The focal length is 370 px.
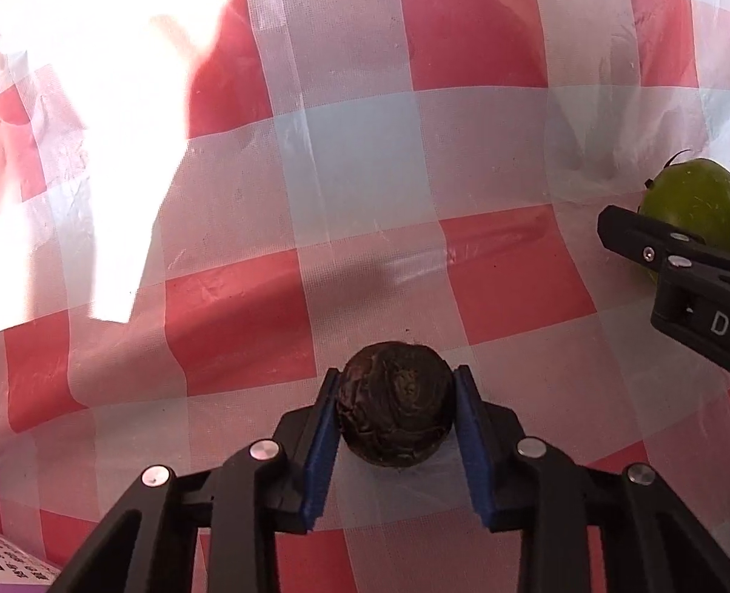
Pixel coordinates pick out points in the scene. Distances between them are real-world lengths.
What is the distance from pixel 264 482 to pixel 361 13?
0.464 feet

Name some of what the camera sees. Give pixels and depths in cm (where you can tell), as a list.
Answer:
- printed label [1,557]
- green fruit [698,206]
- small dark wrinkled fruit [395,413]: 9.7 cm

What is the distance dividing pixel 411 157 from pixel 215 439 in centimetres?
12.5

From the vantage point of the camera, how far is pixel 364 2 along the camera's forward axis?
100mm

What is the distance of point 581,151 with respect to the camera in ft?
0.441

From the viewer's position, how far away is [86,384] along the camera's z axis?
11.3 cm

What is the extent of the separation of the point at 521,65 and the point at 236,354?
15.4 cm

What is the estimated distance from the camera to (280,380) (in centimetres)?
12.5

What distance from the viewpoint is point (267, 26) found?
0.329ft

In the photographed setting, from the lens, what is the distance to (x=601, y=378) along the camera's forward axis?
0.110 metres

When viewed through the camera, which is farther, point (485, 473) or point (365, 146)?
point (365, 146)

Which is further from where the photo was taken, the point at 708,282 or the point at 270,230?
the point at 270,230

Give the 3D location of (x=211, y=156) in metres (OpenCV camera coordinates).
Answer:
(-0.057, -0.051, 0.123)

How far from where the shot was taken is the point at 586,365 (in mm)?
113

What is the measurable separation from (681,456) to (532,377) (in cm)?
7.0

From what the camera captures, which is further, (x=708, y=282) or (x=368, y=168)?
(x=368, y=168)

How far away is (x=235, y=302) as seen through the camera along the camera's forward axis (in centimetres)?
12.4

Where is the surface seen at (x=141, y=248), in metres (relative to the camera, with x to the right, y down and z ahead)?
(-0.087, -0.018, 0.125)
